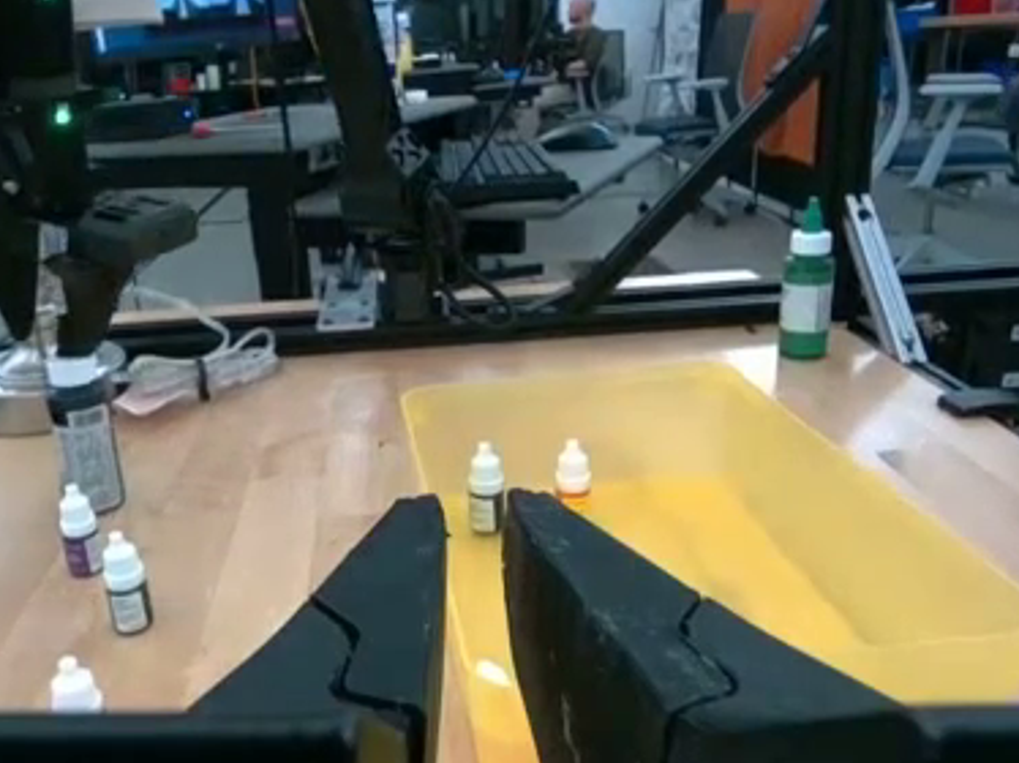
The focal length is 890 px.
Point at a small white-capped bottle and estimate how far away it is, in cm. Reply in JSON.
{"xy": [486, 464], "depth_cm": 46.8}
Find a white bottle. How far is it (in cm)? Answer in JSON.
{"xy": [129, 584], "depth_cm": 40.1}
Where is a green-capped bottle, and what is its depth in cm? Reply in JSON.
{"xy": [805, 301], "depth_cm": 65.7}
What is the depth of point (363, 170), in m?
0.697
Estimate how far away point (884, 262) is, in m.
0.677
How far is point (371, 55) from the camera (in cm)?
64.8
